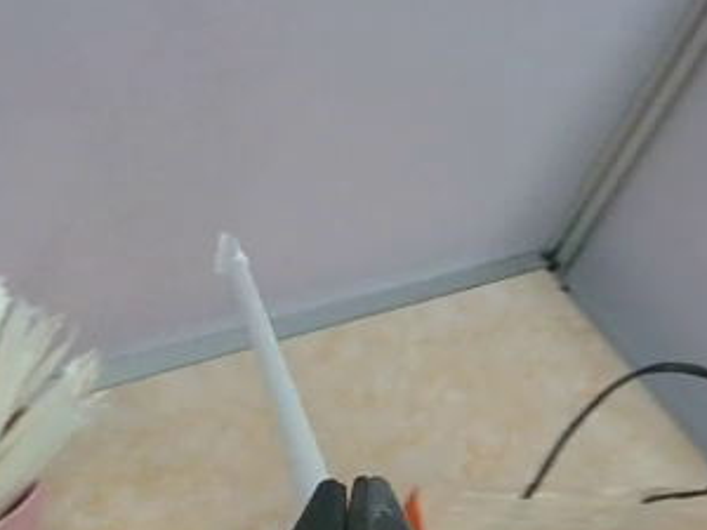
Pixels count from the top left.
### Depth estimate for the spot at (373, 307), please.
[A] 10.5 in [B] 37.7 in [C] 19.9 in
[B]

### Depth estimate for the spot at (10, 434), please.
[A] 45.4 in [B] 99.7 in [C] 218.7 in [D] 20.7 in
[D]

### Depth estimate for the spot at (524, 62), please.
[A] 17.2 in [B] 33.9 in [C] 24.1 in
[B]

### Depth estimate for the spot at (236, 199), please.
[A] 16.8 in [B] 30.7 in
[B]

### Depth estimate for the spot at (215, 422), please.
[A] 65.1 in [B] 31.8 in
[B]

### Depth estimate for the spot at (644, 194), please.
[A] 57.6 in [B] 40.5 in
[B]

